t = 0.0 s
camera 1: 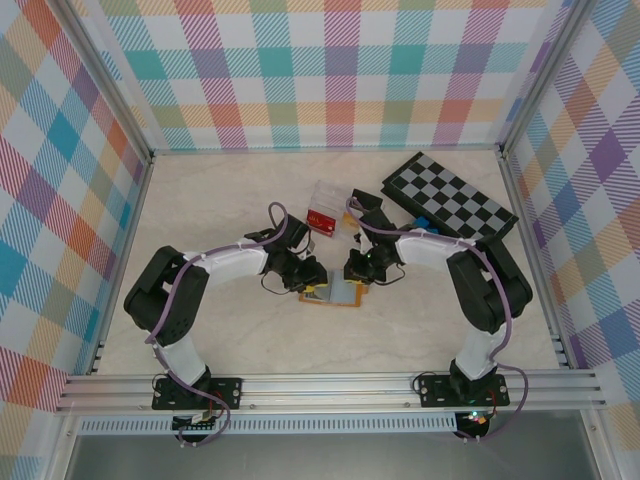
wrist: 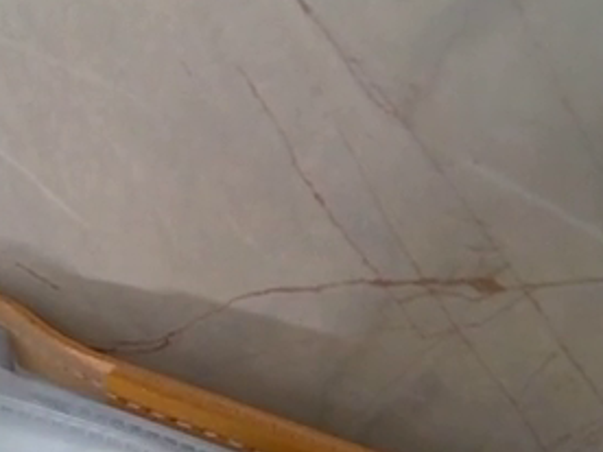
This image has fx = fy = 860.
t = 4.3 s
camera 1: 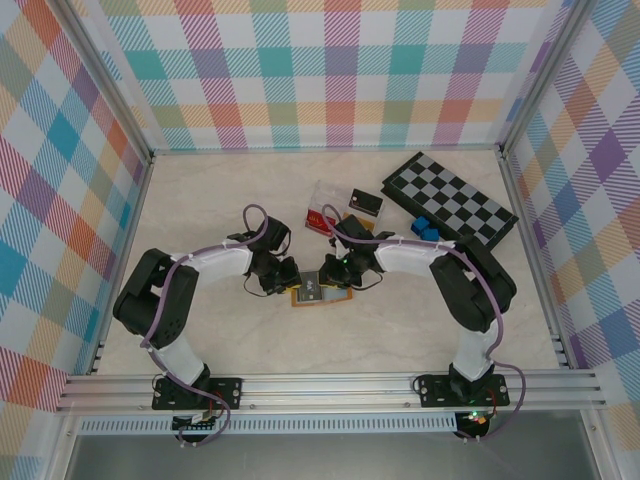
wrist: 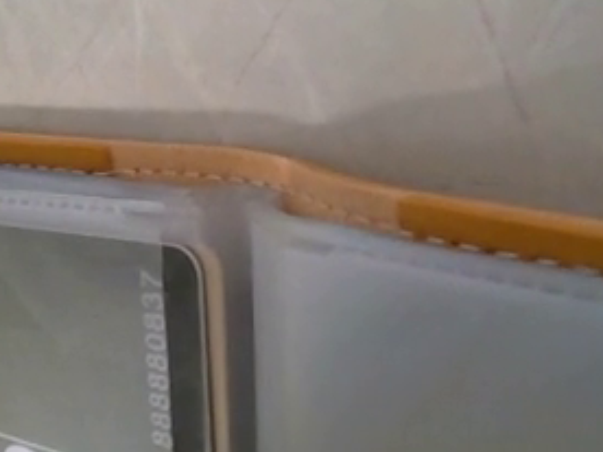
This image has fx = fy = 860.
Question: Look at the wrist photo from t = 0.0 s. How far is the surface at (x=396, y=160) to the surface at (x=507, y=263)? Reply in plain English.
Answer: The distance of the surface at (x=396, y=160) from the surface at (x=507, y=263) is about 1.3 centimetres.

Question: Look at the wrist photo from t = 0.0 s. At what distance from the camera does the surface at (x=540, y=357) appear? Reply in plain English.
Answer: The distance between the camera and the surface at (x=540, y=357) comes out to 7.6 centimetres.

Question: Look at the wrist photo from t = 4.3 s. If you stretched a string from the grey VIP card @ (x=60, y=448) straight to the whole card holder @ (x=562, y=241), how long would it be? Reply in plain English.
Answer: The whole card holder @ (x=562, y=241) lies at a distance from the grey VIP card @ (x=60, y=448) of about 5.6 centimetres.

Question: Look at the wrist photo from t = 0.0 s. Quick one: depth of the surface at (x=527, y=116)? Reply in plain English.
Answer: The surface at (x=527, y=116) appears at a camera distance of 7.1 centimetres.

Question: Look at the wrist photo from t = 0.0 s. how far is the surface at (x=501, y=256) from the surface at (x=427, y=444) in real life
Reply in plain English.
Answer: In the real scene, the surface at (x=427, y=444) and the surface at (x=501, y=256) are separated by 2.1 centimetres, point to point.

